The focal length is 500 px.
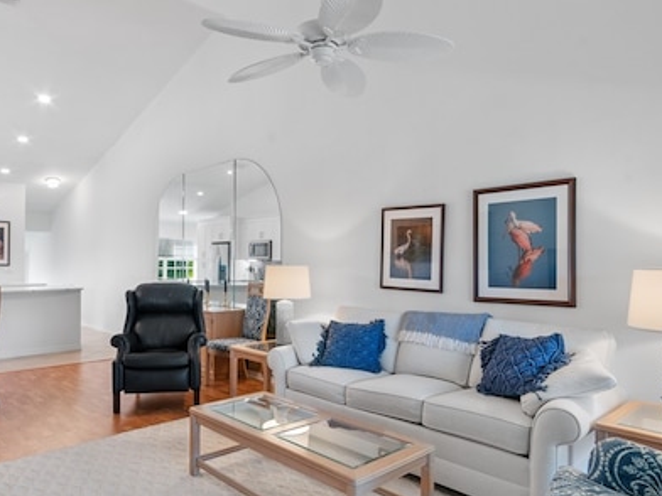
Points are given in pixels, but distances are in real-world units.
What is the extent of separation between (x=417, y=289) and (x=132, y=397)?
2750 mm

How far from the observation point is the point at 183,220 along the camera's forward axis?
6.19 m

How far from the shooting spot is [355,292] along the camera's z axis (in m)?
4.46

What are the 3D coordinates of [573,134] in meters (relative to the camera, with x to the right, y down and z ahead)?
(1.49, -0.71, 3.31)

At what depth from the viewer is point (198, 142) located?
604 cm

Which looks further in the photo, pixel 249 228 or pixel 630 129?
pixel 249 228

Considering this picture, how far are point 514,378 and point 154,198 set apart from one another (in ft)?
17.5

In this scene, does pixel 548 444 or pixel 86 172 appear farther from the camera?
pixel 86 172

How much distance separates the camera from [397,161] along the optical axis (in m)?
4.17

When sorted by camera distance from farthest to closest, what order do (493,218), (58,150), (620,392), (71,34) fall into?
(58,150), (71,34), (493,218), (620,392)

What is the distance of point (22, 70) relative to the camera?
527 centimetres

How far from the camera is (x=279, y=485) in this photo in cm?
275

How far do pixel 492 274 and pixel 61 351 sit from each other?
5.38 meters

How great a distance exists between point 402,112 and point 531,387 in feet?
7.62

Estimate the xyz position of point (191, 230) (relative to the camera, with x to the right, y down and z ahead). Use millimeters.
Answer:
(-1750, -221, 6090)

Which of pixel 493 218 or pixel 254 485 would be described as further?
pixel 493 218

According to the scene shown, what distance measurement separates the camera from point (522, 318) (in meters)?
3.51

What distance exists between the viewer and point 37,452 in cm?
302

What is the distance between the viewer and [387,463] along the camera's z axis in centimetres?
219

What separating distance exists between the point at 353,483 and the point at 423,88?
9.90 ft

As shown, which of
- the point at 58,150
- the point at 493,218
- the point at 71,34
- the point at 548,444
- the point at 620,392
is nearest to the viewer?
the point at 548,444

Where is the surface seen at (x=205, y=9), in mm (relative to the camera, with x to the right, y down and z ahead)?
(-1258, -2363, 4863)

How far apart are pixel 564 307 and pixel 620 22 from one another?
171 centimetres
